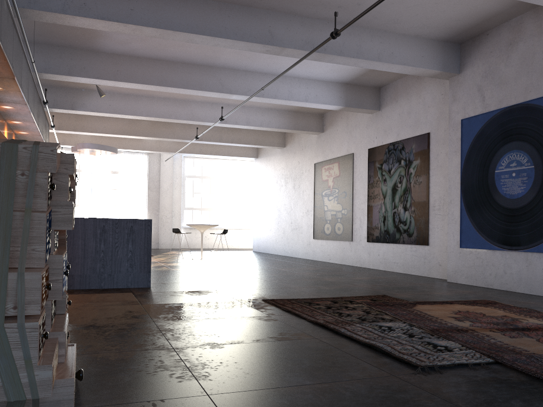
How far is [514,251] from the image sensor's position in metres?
7.40

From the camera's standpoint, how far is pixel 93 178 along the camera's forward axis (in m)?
20.3

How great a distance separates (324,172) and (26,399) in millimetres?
12294

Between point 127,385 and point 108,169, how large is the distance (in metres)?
18.7

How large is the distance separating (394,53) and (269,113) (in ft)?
19.1

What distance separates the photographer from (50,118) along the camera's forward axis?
40.5 ft

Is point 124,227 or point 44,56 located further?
point 44,56

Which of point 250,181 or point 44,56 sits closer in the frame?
point 44,56

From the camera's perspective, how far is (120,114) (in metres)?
12.5

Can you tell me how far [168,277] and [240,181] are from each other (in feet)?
45.5

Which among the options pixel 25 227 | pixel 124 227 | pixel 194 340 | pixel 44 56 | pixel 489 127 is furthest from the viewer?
pixel 44 56

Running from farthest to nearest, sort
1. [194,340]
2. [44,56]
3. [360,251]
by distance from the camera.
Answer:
[360,251], [44,56], [194,340]

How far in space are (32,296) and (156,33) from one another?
5757mm

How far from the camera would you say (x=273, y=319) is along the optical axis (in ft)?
16.1

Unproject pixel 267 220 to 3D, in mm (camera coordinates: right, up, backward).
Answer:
(-141, -594, -18381)

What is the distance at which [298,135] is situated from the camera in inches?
627

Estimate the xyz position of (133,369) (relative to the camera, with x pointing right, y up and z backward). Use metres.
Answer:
(-0.82, -0.99, -3.12)

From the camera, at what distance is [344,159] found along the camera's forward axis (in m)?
13.0

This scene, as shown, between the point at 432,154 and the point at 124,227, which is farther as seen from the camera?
the point at 432,154

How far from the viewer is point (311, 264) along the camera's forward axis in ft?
41.8

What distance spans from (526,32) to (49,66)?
7.67m

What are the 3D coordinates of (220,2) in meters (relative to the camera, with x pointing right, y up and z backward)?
(-0.70, 2.76, -7.36)

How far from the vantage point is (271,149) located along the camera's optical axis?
18203 millimetres
